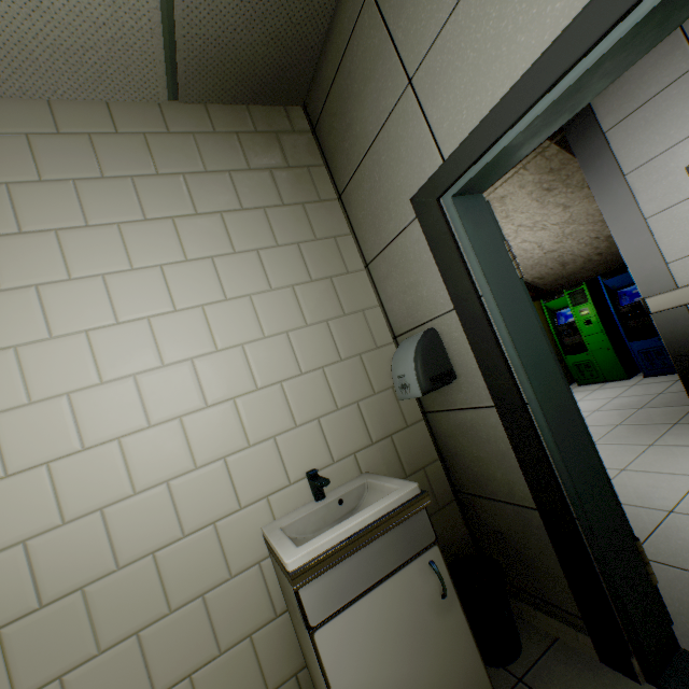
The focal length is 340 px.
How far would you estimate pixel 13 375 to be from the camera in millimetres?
1400

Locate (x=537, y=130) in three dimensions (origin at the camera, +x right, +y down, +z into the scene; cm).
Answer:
(67, -74, 120)

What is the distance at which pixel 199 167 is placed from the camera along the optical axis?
1.92m

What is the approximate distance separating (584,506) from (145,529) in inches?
70.3

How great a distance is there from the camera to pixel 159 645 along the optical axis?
1.38m

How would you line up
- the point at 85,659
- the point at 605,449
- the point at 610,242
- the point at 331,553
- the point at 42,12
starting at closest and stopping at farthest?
the point at 331,553 < the point at 85,659 < the point at 42,12 < the point at 605,449 < the point at 610,242

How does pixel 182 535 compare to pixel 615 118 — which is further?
pixel 615 118

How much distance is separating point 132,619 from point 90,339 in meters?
1.16

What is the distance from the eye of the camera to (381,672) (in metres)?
1.24

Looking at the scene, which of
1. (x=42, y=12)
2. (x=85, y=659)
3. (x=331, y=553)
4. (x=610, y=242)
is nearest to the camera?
(x=331, y=553)

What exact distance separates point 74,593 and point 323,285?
1.75m

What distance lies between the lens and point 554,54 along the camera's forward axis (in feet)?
3.28

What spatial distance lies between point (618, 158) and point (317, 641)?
15.4 ft

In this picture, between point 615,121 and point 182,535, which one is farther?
point 615,121

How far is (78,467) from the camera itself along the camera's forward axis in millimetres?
1410

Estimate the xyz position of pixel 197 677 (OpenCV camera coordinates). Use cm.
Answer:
(-60, 135, 140)

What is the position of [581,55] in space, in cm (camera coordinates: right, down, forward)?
(65, -79, 95)

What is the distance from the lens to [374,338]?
2.10 meters

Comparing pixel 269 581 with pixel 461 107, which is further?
pixel 269 581

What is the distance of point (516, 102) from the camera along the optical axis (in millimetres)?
1126

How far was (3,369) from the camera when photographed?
1.39 m

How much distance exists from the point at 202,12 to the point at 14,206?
48.3 inches

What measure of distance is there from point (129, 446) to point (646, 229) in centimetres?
466
